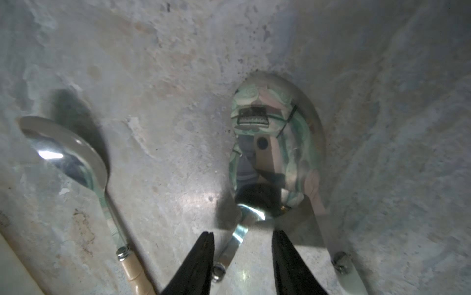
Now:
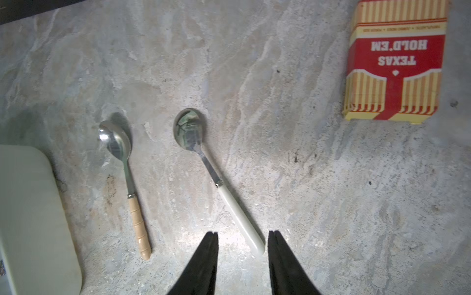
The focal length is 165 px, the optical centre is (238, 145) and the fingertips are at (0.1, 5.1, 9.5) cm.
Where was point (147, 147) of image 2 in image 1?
[141, 170]
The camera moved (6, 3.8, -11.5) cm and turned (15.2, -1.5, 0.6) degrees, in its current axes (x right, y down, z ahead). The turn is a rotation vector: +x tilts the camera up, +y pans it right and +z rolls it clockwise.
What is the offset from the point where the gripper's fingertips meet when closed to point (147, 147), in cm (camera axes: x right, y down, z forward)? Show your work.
Match in image 1: (141, 170)
Lens distortion: small
With the camera's turn undone = (141, 170) rotated by (-15.2, 1.5, -0.6) degrees = (140, 218)
Shift in y = 218 − 147 = 71 px
Pixels from centre = 218 − 145 = 73 px
Depth = (focal length × move down − pixels from centre × move ahead) / shift = (165 × 3.8 − 73 × (-11.5)) / 71 = (627 − (-839.5)) / 71 = 1466.5 / 71 = 20.7 cm
Right of the camera = (x − centre x) × depth / focal length = (147 − 238) × 20.7 / 165 = -11.4 cm
Down from the camera = (y − centre y) × depth / focal length = (147 − 145) × 20.7 / 165 = 0.3 cm
Offset = (right, down, depth) − fingertips = (-11.4, 0.3, 20.7) − (0.1, 5.1, 9.5) = (-11.5, -4.8, 11.2) cm
Is that point where the fingertips would close? no
